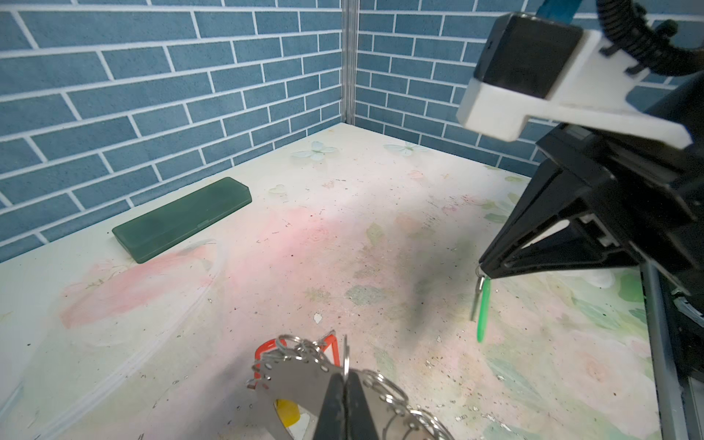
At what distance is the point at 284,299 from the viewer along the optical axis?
310mm

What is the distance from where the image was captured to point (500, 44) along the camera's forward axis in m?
0.11

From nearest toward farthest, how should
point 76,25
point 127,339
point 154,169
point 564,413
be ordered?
1. point 564,413
2. point 127,339
3. point 76,25
4. point 154,169

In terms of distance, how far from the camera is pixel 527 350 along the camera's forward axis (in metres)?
0.27

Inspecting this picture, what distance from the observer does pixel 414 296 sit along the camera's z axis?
31.5 centimetres

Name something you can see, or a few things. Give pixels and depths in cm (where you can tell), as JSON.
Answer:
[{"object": "dark green rectangular block", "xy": [182, 217], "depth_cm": 38.8}, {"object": "green tag", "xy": [484, 308]}]

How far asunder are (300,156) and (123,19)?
1.130 feet

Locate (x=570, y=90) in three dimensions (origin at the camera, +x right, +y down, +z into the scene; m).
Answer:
(0.103, -0.063, 0.111)

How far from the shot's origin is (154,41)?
1.311 feet

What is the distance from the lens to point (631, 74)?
0.10 metres

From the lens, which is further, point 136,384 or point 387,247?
point 387,247

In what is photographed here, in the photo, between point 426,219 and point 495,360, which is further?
point 426,219

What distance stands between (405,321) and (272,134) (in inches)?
22.18

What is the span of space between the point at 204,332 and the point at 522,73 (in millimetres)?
333

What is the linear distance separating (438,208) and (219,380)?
0.41 m

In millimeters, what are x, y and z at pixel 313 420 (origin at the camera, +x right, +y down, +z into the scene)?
(-26, 148, 219)

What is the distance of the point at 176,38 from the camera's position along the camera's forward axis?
1.378 feet

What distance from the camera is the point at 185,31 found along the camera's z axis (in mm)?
425
